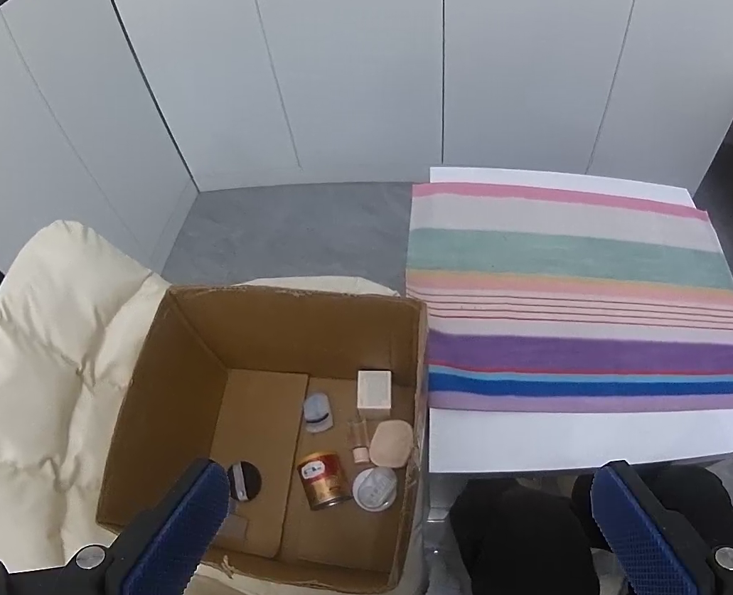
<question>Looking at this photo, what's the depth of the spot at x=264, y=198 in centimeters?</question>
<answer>approximately 145.8 centimeters</answer>
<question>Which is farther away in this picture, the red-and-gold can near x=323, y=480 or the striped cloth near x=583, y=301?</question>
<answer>the striped cloth</answer>
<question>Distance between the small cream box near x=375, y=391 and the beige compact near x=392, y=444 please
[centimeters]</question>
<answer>approximately 7.2 centimeters</answer>
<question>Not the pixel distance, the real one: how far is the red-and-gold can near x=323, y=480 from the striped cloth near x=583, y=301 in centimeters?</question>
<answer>approximately 43.8 centimeters</answer>
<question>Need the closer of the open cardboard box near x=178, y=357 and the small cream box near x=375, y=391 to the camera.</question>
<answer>the open cardboard box</answer>
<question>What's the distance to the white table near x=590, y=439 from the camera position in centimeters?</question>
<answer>approximately 47.5 centimeters</answer>
